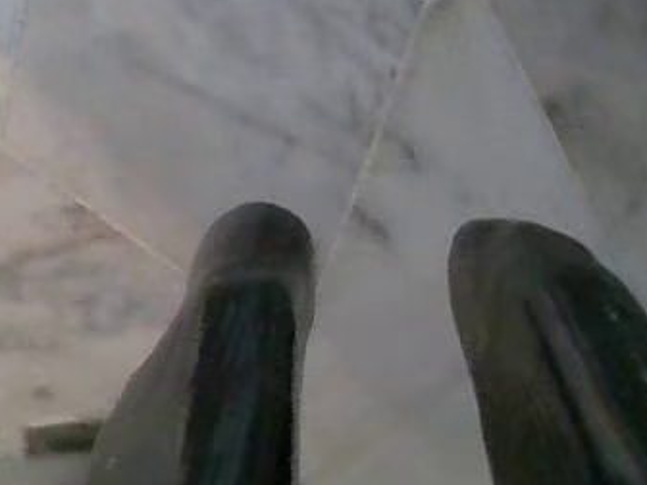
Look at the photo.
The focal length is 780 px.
**What's the z-distance of the spot at pixel (370,191) from the camera?**
65.5 cm

**distance camera the spot at pixel (143,255)**
63.2 cm

**Say the depth of the spot at pixel (409,160).**
65.9 cm

**If you stretched a string from the spot at pixel (370,191) straight to the spot at pixel (187,62), how long would it be?**
18.8 cm

